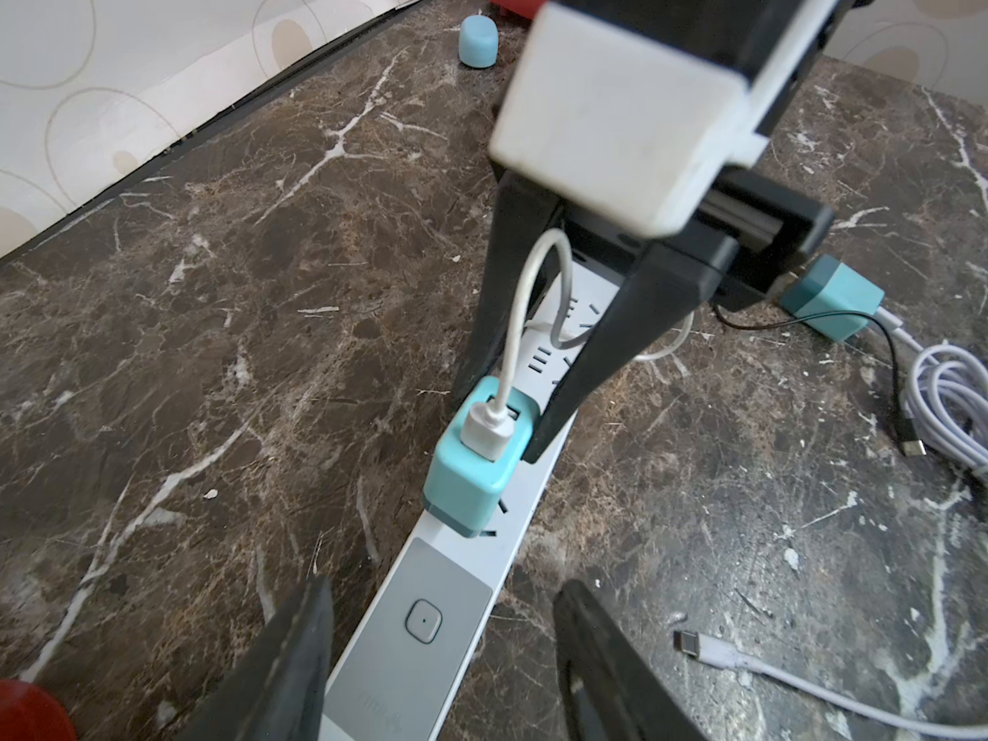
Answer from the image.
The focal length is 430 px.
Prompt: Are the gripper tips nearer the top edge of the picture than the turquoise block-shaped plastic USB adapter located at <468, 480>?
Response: no

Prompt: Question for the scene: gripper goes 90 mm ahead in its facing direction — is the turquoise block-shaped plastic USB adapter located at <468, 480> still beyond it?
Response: no

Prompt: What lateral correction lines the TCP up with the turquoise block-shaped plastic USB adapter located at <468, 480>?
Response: 9 mm to the right

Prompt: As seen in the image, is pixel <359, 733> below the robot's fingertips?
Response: yes

